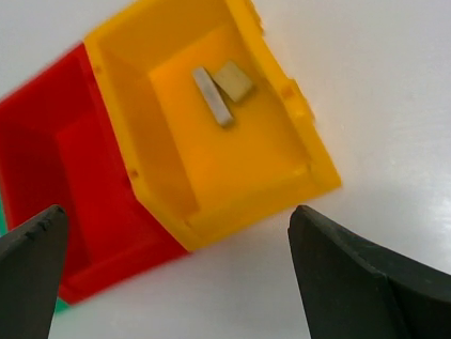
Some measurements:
Report the depth value at the yellow bin at (x=207, y=179).
Answer:
35.0 centimeters from the camera.
Report the depth value at the small beige block at (x=232, y=78).
Answer:
34.1 centimeters from the camera.
The small beige block at (x=232, y=78) — how wide is it in reality?
Answer:
Probably around 2.1 centimeters.
